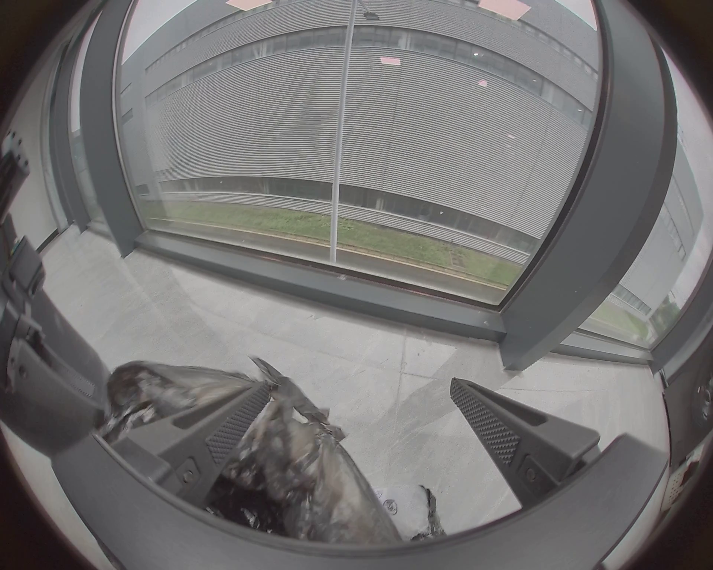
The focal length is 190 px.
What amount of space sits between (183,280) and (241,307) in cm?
26.3

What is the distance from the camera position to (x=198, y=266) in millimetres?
511

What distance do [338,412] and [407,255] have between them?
35.5 cm

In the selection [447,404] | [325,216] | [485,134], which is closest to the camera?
[485,134]

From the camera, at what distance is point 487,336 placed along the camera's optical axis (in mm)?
424

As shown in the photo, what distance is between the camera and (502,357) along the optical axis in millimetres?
398

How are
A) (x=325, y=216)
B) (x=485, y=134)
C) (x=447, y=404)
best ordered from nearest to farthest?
(x=485, y=134) < (x=447, y=404) < (x=325, y=216)

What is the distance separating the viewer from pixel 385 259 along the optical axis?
0.46 meters

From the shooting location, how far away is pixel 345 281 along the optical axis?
18.75 inches

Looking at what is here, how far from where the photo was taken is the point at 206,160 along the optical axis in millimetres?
368

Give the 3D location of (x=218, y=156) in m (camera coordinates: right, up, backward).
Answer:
(-0.343, 0.321, -0.357)

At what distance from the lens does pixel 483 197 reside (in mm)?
310

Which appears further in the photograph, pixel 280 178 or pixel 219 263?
pixel 219 263

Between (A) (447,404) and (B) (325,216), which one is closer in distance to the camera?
(A) (447,404)

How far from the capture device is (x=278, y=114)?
0.28 metres

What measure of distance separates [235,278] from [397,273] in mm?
453

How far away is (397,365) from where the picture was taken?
1.242 ft

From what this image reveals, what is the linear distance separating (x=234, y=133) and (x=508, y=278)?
28.88 inches

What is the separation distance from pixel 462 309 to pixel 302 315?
0.40 metres

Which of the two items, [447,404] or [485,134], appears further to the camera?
[447,404]

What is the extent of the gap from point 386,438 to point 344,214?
442 mm

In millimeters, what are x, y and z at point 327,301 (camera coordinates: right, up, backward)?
(-71, -39, -467)

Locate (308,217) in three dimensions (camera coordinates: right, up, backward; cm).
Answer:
(-11.2, 15.9, -42.9)
